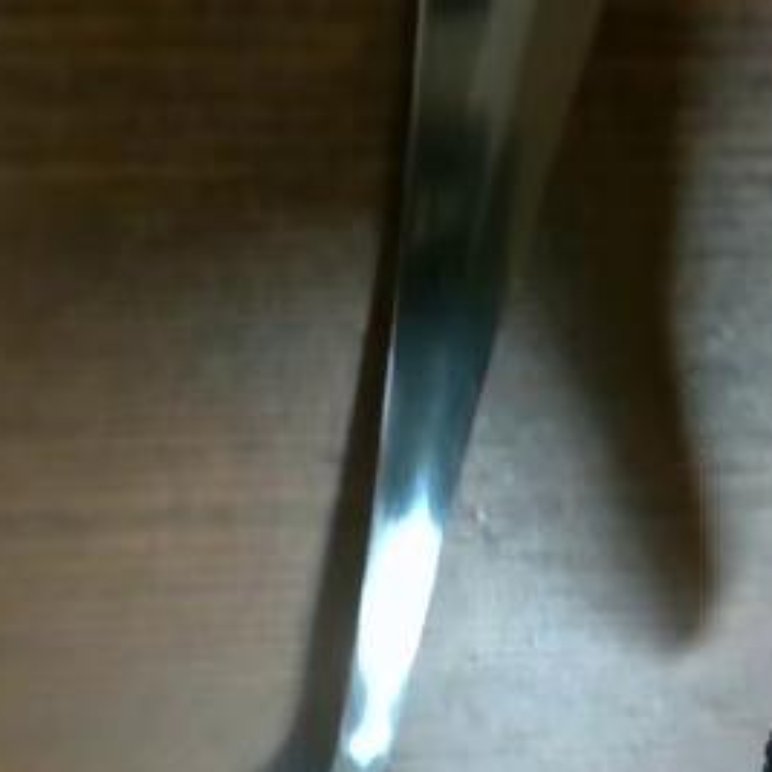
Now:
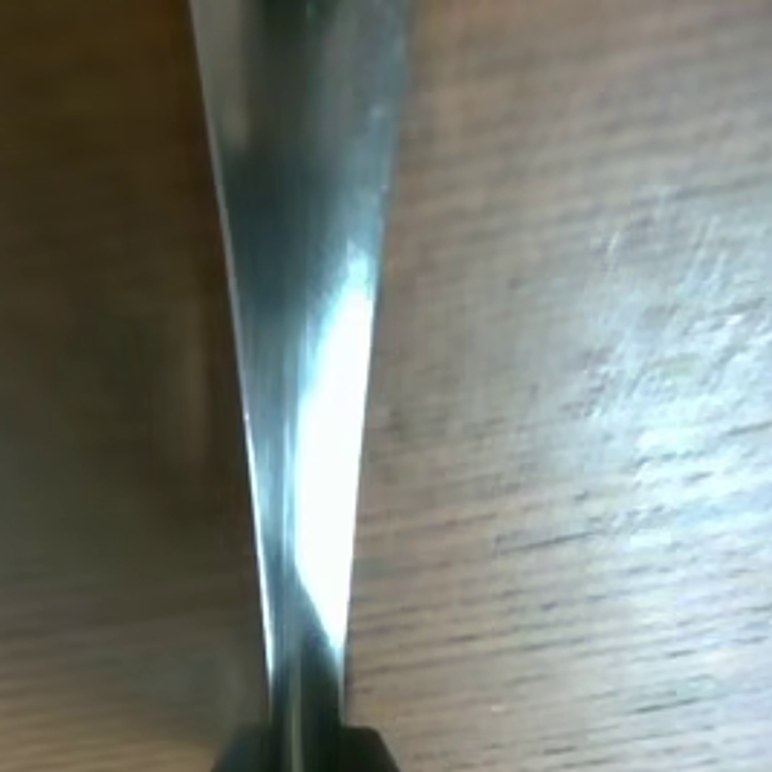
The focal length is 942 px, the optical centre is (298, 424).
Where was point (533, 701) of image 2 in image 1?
[722, 653]
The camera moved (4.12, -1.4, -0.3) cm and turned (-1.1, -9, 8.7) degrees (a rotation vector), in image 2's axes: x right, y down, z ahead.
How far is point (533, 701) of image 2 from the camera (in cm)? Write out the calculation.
Same point in image 1: (722, 653)
Lens distortion: small
Without the rotation = (722, 653) rotated by (1.1, 9, -8.7) degrees = (945, 570)
Disparity in x = 945 - 533 = 412 px
Pixels from centre = 945 - 298 = 647 px
Depth = (focal length · move right - pixels from centre · move ahead) / disparity = (942 · 4.12 - 647 · (-0.3)) / 412 = (3881.04 - (-194.1)) / 412 = 4075.14 / 412 = 9.9 cm
